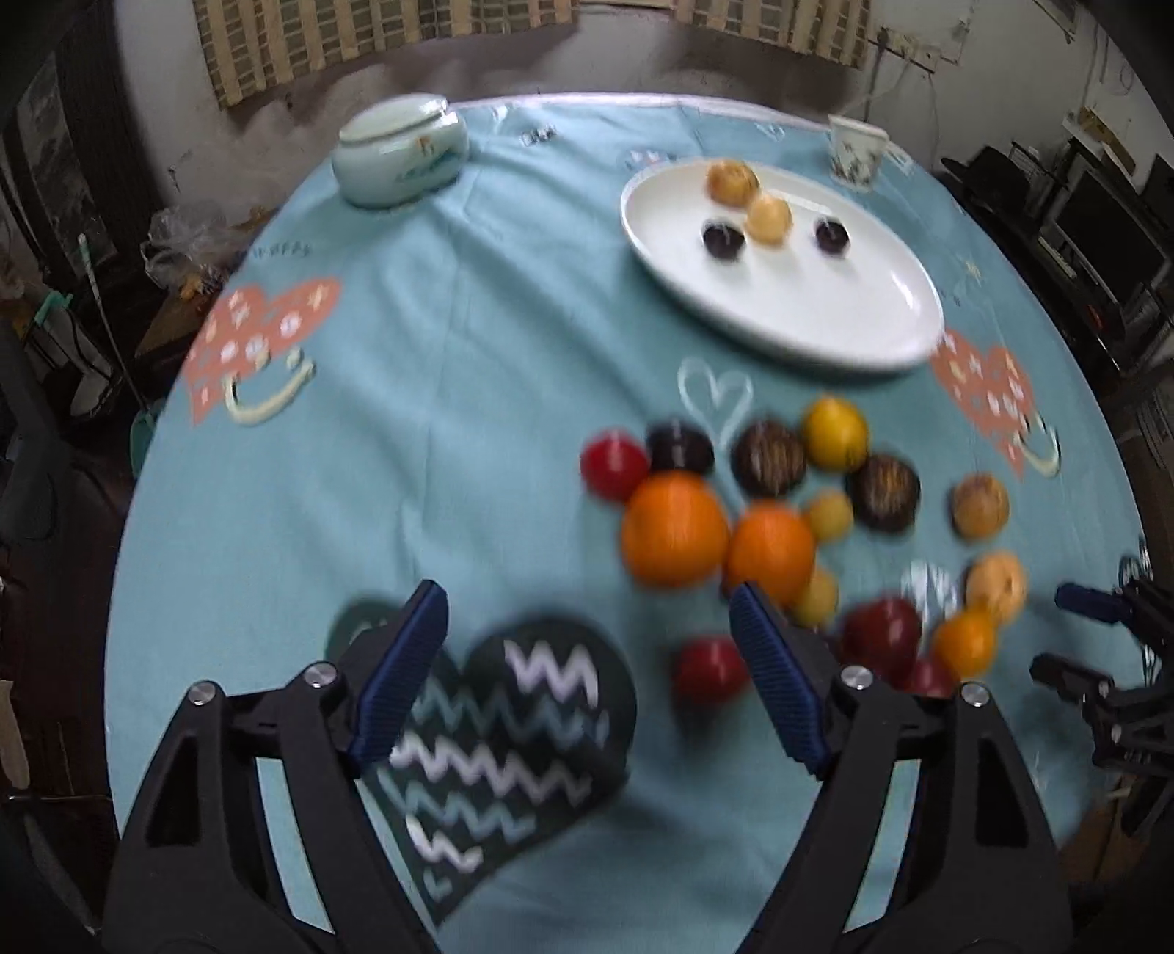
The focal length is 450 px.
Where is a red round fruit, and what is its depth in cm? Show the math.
Position in the image: (613, 465)
Endpoints: (592, 491), (634, 437)
Size in the image = √((634 - 592)² + (491 - 437)²) = 68 px
Actual size ≈ 3.0 cm
Depth = focal length × actual size / size in the image = 450 × 3.0 / 68 = 19.9 cm
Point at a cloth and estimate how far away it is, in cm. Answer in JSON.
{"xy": [548, 806], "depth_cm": 14.2}
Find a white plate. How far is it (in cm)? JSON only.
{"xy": [866, 310], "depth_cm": 27.4}
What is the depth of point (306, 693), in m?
0.063
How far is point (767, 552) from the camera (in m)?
0.162
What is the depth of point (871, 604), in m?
0.161
